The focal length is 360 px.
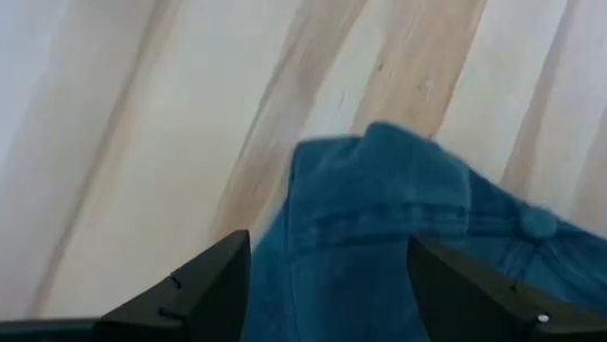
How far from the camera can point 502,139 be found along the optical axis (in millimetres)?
193

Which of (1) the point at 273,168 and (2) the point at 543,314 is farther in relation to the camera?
(1) the point at 273,168

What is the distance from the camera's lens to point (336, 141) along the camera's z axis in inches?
6.67

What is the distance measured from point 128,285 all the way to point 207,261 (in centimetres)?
9.9

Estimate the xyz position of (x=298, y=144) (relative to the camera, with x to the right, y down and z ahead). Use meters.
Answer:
(-0.002, -0.012, 0.171)

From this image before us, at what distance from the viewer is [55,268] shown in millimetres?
152

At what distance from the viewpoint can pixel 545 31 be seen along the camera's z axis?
197 millimetres

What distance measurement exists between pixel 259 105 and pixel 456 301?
0.390ft

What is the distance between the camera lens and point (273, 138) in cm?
16.9

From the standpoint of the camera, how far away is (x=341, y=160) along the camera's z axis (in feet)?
0.526

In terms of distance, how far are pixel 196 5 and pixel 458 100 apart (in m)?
0.134

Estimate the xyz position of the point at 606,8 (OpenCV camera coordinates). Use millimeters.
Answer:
(168, -90, 204)

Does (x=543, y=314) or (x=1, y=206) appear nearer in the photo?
(x=543, y=314)

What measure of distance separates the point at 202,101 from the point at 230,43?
29mm

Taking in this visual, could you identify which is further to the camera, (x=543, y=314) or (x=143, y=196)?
(x=143, y=196)

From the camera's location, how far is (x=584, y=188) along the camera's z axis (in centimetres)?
20.5

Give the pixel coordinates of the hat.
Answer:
(389, 259)

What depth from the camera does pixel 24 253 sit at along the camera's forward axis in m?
0.149
